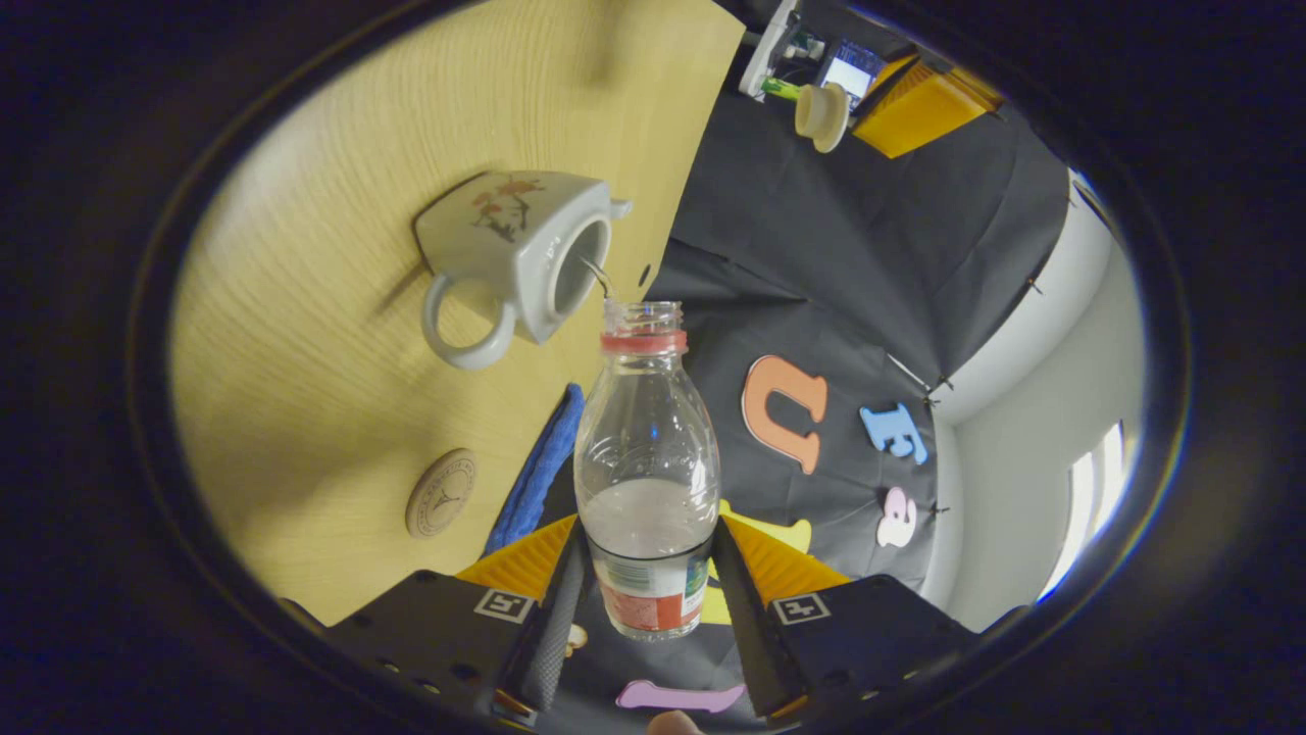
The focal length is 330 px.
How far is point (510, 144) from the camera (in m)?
0.12
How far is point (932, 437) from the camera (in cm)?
119.8
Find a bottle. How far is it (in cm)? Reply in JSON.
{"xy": [646, 440], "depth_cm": 10.8}
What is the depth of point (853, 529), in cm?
75.5
